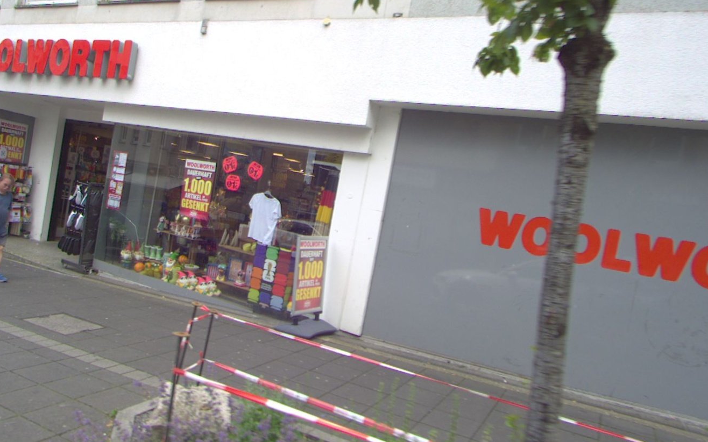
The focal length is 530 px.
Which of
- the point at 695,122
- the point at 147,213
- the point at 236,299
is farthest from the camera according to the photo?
the point at 147,213

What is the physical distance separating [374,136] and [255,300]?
272 cm

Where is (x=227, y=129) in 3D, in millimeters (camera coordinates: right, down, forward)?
(-1827, -1264, 7490)

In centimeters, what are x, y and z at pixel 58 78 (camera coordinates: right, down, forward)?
(-519, -241, 882)

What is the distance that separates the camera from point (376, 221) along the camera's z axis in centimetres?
661

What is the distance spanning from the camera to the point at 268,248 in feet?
23.9

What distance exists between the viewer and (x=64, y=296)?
22.4 feet

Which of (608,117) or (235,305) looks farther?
(235,305)

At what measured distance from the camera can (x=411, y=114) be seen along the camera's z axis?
650 cm

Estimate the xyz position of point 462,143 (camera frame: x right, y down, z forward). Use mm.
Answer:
(1217, -850, 6280)

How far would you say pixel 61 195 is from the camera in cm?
1122

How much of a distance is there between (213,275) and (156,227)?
203 centimetres

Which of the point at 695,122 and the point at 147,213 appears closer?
the point at 695,122

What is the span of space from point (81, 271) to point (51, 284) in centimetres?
131

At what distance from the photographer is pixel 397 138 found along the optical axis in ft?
21.6

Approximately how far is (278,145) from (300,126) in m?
0.47

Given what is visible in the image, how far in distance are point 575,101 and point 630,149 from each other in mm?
3902

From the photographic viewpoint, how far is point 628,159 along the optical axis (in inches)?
220

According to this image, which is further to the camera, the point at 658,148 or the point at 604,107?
the point at 658,148

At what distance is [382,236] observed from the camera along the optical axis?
659cm

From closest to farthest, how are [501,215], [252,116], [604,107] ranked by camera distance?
1. [604,107]
2. [501,215]
3. [252,116]

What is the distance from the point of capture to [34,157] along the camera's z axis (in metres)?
10.9

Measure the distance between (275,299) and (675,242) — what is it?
4549mm
